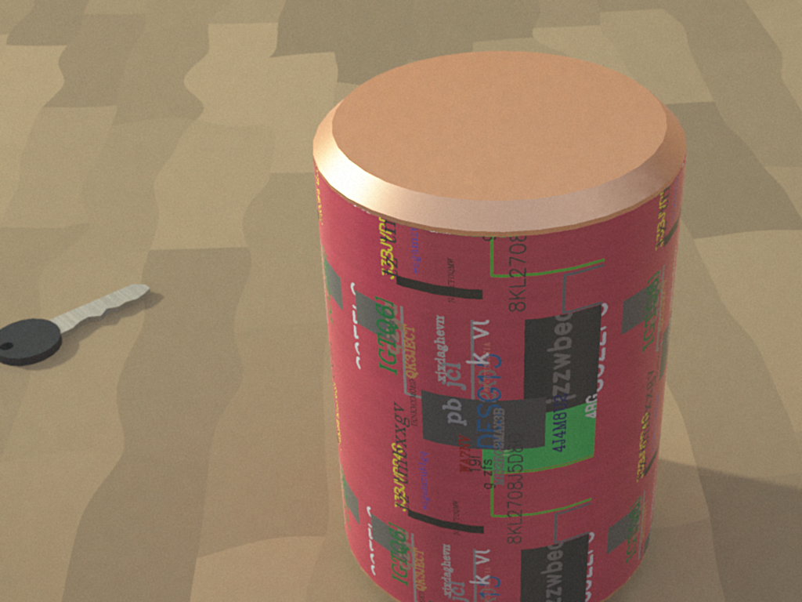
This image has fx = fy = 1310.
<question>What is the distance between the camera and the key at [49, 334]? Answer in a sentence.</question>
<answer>It's roughly 392 mm from the lens.</answer>
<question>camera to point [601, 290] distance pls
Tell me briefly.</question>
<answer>About 243 mm from the camera.</answer>
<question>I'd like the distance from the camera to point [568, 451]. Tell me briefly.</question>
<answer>Looks like 262 mm.</answer>
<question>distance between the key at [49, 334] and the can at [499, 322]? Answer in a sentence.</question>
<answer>My estimate is 194 mm.</answer>
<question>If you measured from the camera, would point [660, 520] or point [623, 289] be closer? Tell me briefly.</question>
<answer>Point [623, 289], I think.</answer>
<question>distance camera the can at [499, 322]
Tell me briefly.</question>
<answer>242 mm from the camera.</answer>
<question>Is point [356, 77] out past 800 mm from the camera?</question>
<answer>nope</answer>
